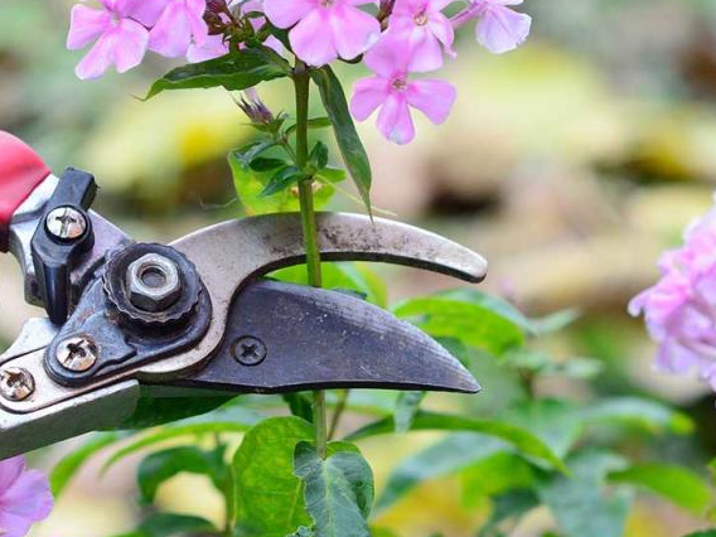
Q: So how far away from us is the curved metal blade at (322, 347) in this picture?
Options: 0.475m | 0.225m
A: 0.475m
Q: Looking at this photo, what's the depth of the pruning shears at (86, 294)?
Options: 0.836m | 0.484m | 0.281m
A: 0.484m
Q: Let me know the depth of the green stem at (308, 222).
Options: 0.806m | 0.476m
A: 0.476m
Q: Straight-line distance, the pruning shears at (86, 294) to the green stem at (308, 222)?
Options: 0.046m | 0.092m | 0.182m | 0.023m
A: 0.046m
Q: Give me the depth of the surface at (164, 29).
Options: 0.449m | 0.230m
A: 0.449m
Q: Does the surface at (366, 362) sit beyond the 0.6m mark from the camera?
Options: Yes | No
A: No
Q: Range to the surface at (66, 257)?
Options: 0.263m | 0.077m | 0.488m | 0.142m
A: 0.488m
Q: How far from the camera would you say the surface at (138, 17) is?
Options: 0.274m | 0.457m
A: 0.457m
